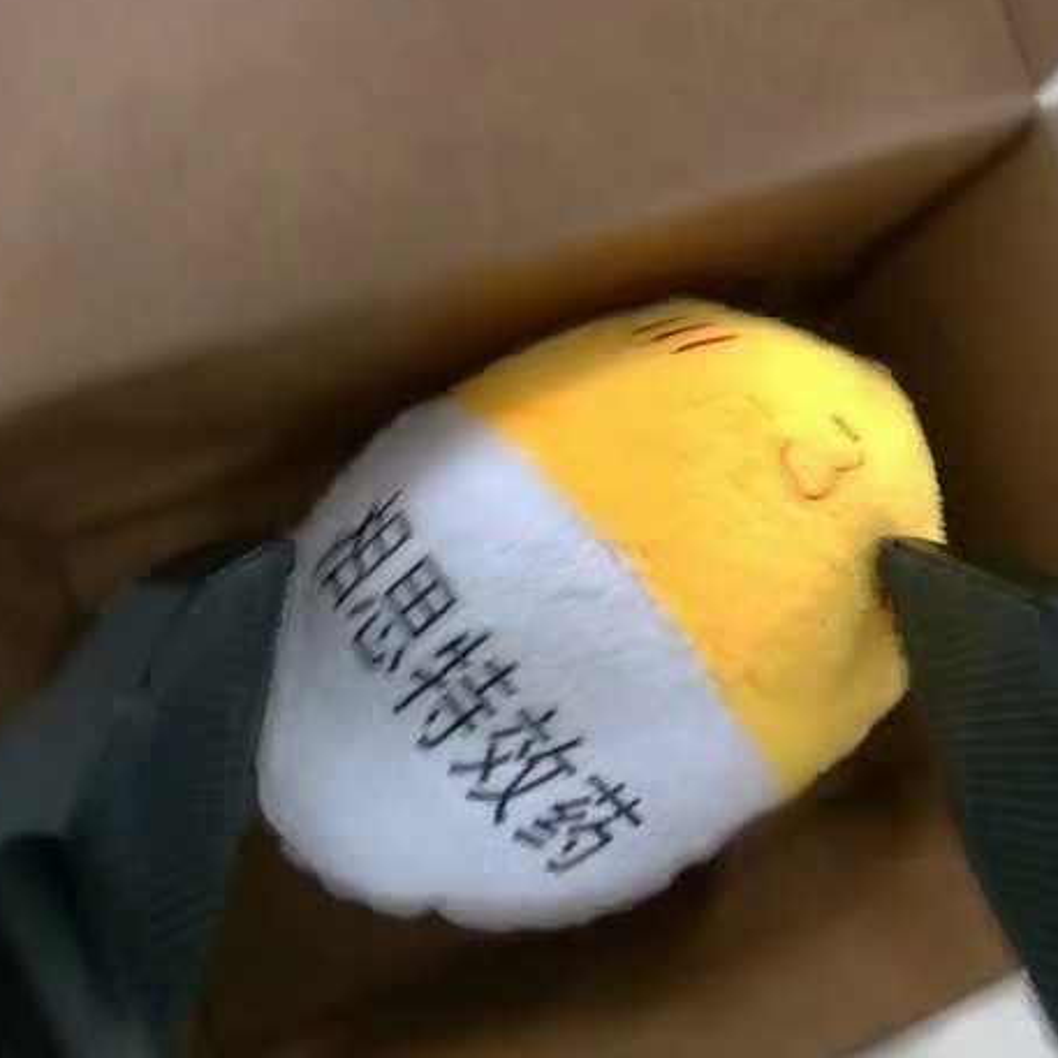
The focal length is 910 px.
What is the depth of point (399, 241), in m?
0.09
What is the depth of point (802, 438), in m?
0.10
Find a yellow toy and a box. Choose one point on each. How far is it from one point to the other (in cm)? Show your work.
Yellow toy: at (591, 630), depth ~ 9.5 cm
Box: at (142, 218), depth ~ 8.9 cm
Offset across the image ~ 6.1 cm
Depth offset = 9.5 - 8.9 = 0.6 cm
Distance = sqrt(offset across the image**2 + depth offset**2) = sqrt(6.1**2 + 0.6**2) = 6.1 cm
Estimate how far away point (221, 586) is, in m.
0.08
